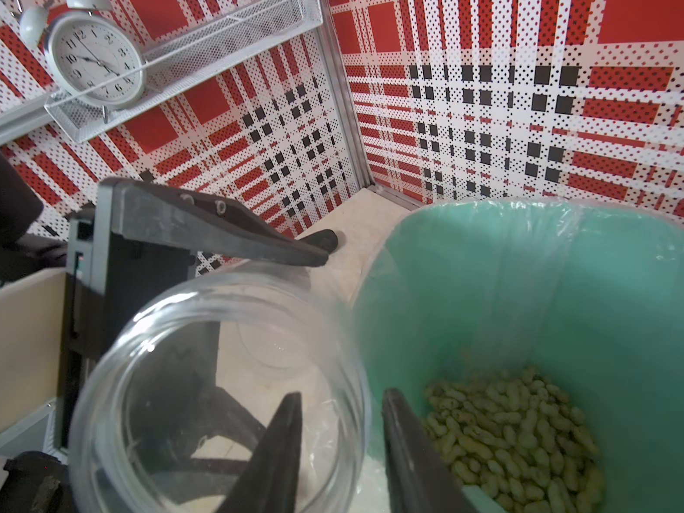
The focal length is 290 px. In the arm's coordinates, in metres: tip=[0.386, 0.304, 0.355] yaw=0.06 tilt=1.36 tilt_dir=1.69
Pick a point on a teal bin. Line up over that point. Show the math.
Teal bin: pixel (595, 309)
Where the gripper would land: (340, 417)
Gap right in the picture ~ 0.188 m
Gap up in the picture ~ 0.125 m
Picture right, in the arm's axes = (cos(yaw), sin(yaw)) = (cos(0.06), sin(0.06)) = (0.998, 0.060)
Picture up, in the arm's axes = (-sin(yaw), cos(yaw)) = (-0.060, 0.998)
Move = gap right * picture right + gap up * picture up = 0.188 * (0.998, 0.060) + 0.125 * (-0.060, 0.998) = (0.180, 0.136) m
Goal = tip + move = (0.386, 0.304) + (0.180, 0.136) = (0.566, 0.440) m
Distance to move = sqrt(0.180**2 + 0.136**2) = 0.226 m
Lined up to begin with (within 0.02 m)? 0.226 >= 0.02, so no
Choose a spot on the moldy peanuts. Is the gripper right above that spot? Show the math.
Moldy peanuts: pixel (515, 444)
Where the gripper would land: (340, 417)
Gap right in the picture ~ 0.120 m
Gap up in the picture ~ 0.082 m (measured parallel to the ground, though from here the point appears below the landing spot)
Picture right, in the arm's axes = (cos(yaw), sin(yaw)) = (cos(0.06), sin(0.06)) = (0.998, 0.060)
Picture up, in the arm's axes = (-sin(yaw), cos(yaw)) = (-0.060, 0.998)
Move = gap right * picture right + gap up * picture up = 0.120 * (0.998, 0.060) + 0.082 * (-0.060, 0.998) = (0.115, 0.089) m
Goal = tip + move = (0.386, 0.304) + (0.115, 0.089) = (0.501, 0.393) m
Distance to move = sqrt(0.115**2 + 0.089**2) = 0.145 m
Lined up (within 0.02 m)? 0.145 >= 0.02, so no
